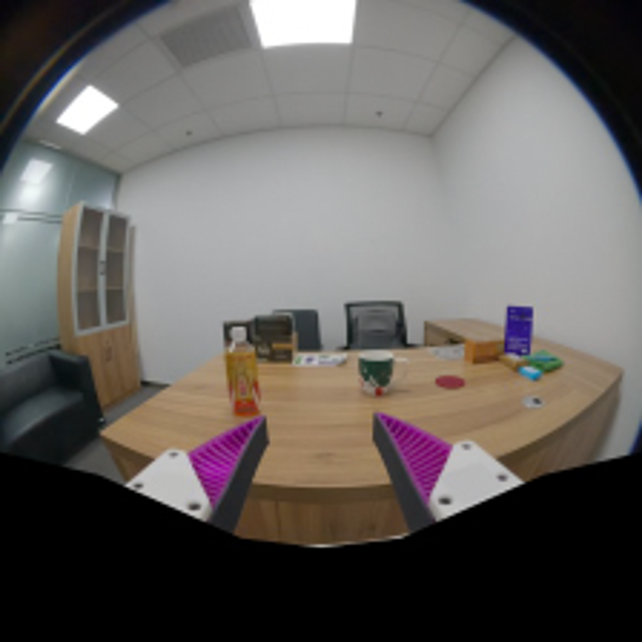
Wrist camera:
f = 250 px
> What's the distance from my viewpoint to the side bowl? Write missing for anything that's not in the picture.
missing
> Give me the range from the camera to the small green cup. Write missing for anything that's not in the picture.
around 0.56 meters
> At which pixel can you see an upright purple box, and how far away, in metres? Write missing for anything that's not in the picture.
(520, 333), 0.71 meters
